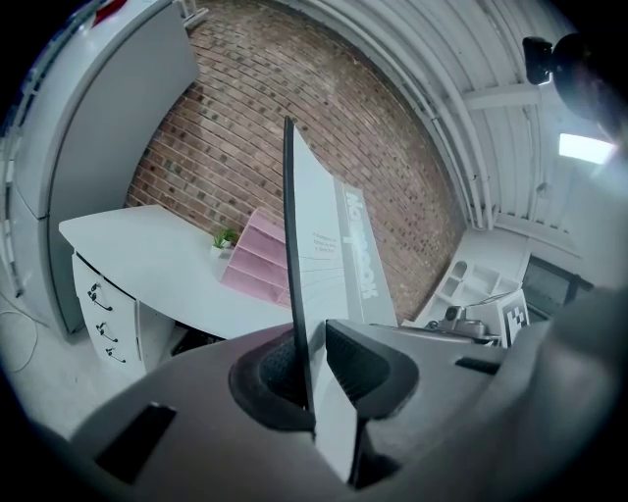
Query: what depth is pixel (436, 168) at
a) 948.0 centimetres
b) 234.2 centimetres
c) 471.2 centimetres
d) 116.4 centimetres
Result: d
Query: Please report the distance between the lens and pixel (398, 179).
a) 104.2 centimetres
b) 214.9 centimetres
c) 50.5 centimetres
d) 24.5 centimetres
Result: a
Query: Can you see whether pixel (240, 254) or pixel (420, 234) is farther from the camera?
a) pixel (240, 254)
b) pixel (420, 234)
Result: b
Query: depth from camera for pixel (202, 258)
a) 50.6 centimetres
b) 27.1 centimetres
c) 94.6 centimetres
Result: a
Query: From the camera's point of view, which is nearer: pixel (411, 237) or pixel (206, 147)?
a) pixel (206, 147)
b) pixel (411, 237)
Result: a
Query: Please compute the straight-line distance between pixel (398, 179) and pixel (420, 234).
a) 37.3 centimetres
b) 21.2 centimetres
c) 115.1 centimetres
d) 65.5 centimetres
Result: d
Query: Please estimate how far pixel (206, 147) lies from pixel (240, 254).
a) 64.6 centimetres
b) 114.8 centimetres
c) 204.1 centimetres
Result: a
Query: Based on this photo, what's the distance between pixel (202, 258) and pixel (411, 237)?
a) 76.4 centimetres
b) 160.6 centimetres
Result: b
